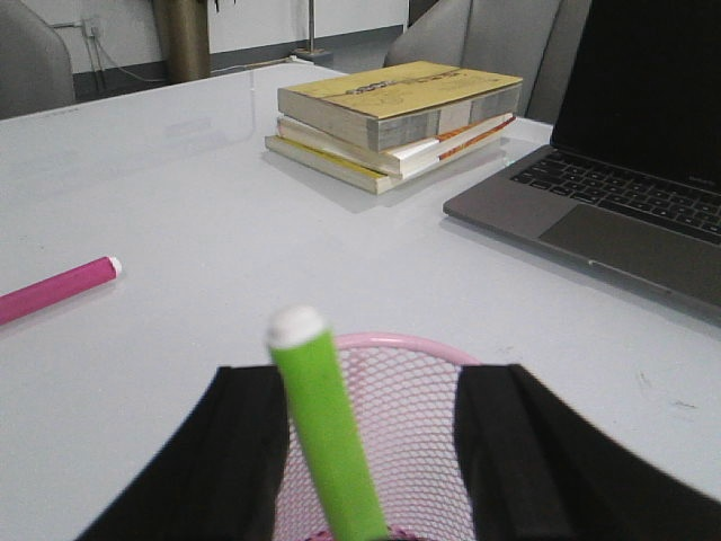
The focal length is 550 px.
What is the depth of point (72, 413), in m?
0.270
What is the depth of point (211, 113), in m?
0.665
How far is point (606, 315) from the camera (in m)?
0.353
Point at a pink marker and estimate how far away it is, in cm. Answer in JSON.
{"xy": [71, 282], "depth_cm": 33.8}
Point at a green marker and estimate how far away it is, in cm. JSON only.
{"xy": [301, 346], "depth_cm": 10.7}
